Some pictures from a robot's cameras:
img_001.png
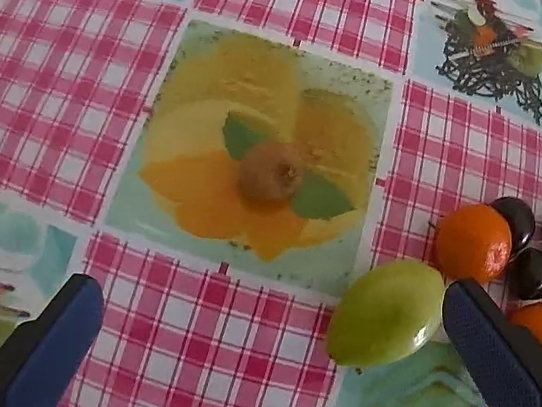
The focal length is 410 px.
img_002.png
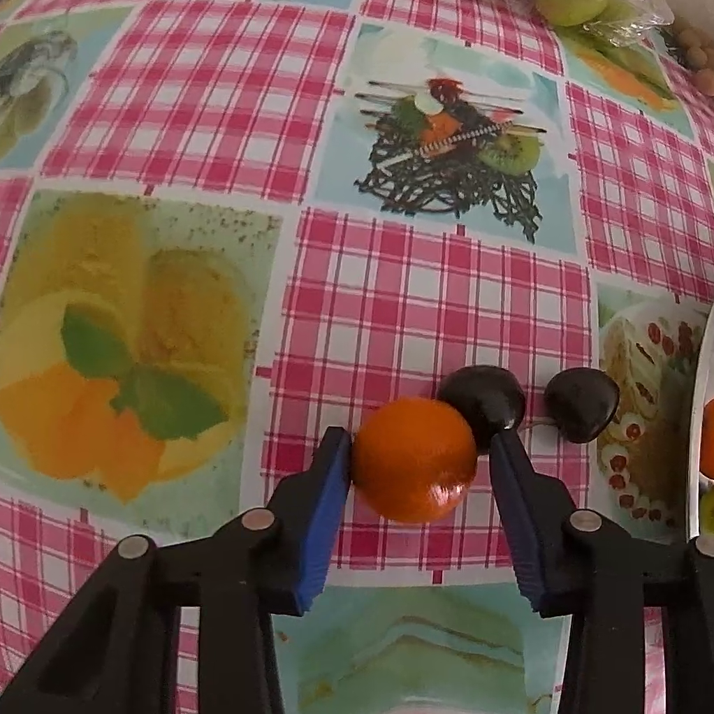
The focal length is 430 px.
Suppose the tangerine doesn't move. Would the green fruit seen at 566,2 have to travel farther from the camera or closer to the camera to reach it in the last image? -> closer
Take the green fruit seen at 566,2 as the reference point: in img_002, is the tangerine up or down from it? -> down
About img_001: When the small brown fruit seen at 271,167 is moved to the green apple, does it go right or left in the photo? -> right
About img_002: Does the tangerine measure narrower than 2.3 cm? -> no
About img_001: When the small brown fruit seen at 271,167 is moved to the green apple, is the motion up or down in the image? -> down
